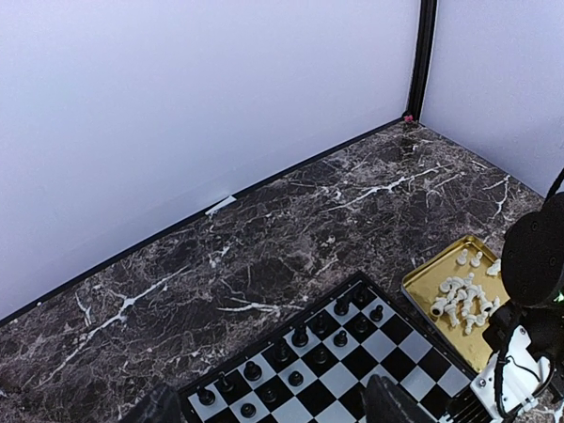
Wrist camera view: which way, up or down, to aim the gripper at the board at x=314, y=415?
Down

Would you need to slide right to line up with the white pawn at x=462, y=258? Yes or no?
Yes

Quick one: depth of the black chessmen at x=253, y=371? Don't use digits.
Three hundred fourteen millimetres

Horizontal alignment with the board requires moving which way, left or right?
Right

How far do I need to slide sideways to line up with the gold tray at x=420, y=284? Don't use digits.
Two hundred nine millimetres to the right

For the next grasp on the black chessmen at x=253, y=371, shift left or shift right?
Left

